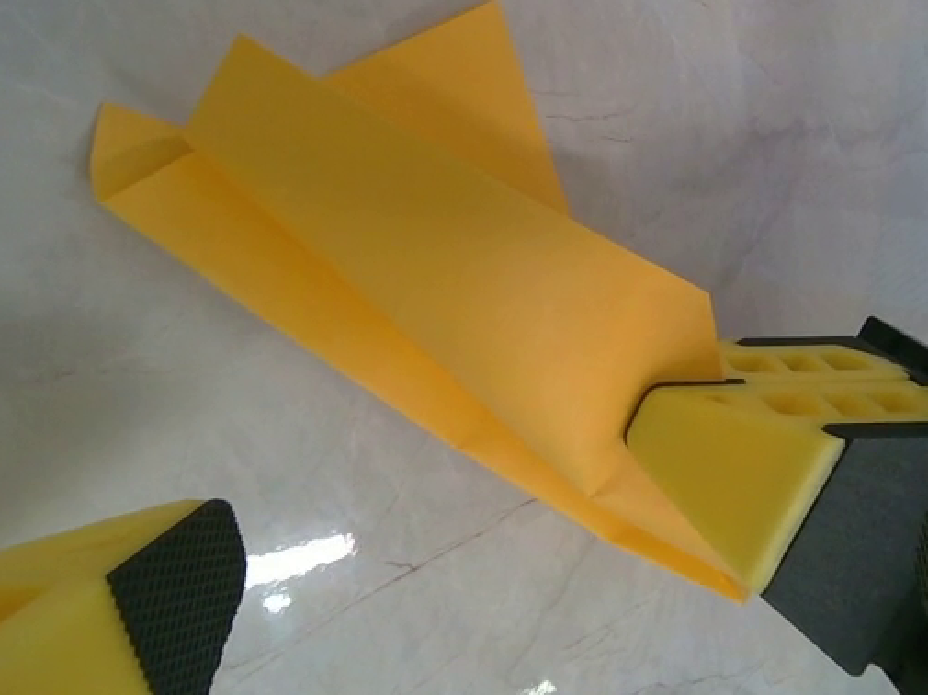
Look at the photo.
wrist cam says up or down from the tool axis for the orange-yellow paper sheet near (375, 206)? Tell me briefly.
Up, in its own frame.
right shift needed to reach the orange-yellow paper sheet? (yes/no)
no
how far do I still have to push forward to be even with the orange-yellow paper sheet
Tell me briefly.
About 33 mm along the axis.
